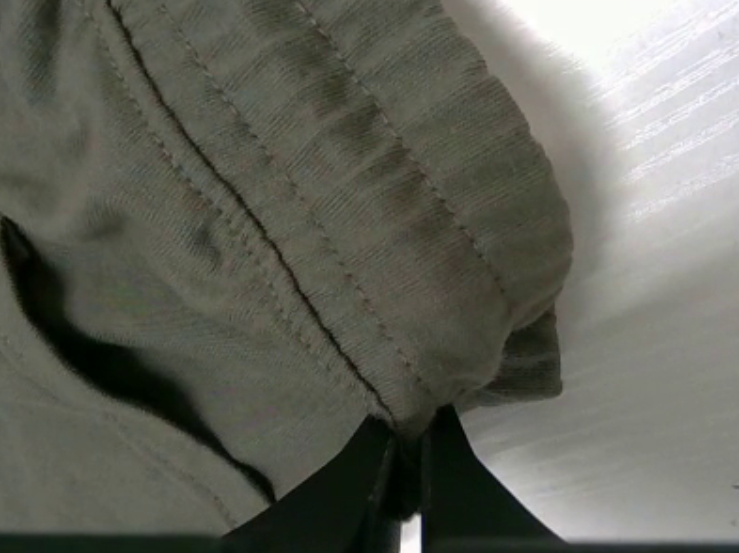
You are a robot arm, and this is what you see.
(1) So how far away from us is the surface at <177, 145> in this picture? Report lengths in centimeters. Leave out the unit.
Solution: 15.1
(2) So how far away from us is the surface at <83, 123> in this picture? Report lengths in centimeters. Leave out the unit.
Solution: 16.5
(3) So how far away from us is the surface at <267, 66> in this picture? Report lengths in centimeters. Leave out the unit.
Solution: 13.5
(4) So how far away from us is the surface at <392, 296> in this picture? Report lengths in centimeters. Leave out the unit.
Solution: 13.3
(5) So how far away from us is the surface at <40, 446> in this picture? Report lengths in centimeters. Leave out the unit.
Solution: 23.4
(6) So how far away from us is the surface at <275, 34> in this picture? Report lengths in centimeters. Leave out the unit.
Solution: 13.3
